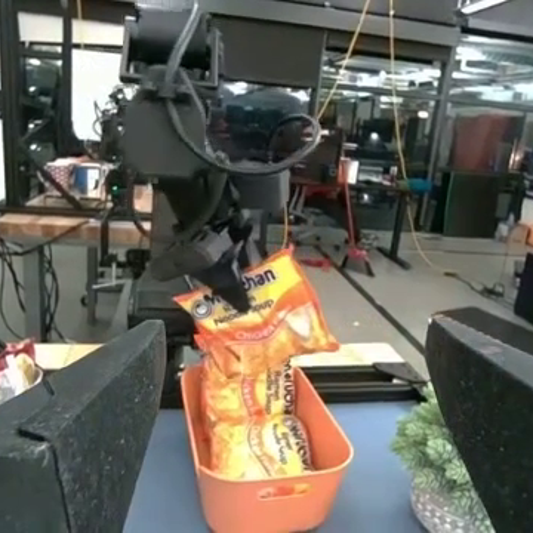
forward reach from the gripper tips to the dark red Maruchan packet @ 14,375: 29.9 cm.
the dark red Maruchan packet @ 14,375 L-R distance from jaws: 25.1 cm left.
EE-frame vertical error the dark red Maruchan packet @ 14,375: 20.9 cm down.
